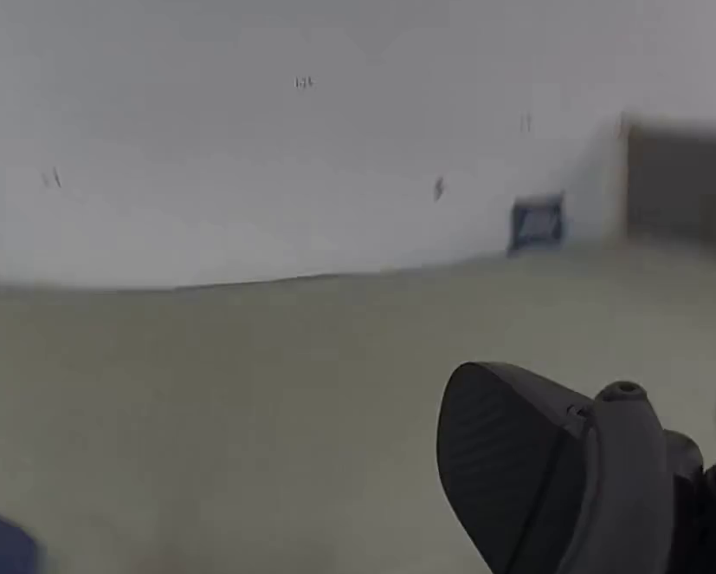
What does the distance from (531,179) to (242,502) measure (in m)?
1.132

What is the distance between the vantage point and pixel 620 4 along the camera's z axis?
4.154ft

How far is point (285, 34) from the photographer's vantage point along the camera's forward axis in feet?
3.420

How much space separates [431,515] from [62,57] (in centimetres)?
116.7

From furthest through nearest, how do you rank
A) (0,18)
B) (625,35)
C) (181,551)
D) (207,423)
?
(625,35)
(0,18)
(207,423)
(181,551)

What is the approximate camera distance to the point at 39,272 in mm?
1062

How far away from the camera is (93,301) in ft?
3.509

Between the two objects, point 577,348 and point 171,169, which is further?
point 171,169

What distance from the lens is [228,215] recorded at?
1137 millimetres

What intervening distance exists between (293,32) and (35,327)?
2.988 ft

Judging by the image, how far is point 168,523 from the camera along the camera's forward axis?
46.9cm

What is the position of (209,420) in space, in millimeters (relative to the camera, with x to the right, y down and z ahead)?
(-190, 190, 655)

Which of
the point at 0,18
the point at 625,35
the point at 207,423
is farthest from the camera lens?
the point at 625,35

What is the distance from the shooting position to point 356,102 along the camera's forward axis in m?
1.138

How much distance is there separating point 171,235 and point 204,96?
1.135ft

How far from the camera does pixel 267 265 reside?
3.923ft

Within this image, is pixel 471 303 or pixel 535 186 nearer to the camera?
pixel 471 303

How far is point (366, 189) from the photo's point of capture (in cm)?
120.7

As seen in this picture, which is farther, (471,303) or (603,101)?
(603,101)

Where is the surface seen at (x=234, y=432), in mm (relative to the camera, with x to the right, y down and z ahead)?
(-150, 197, 632)

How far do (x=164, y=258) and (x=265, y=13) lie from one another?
0.647m

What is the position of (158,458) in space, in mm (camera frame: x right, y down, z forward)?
(-228, 225, 567)

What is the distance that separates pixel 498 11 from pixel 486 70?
169 mm
